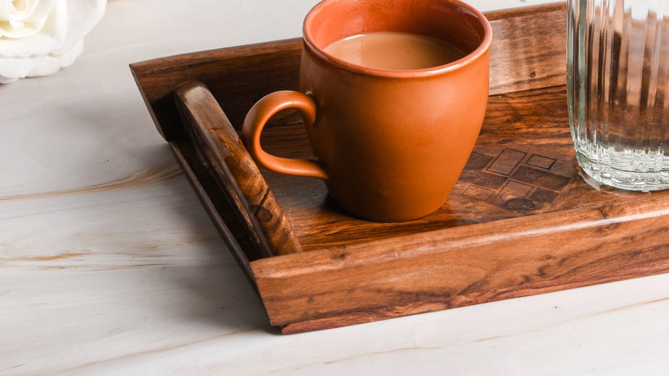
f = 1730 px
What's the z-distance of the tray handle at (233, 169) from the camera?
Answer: 25.5 inches.
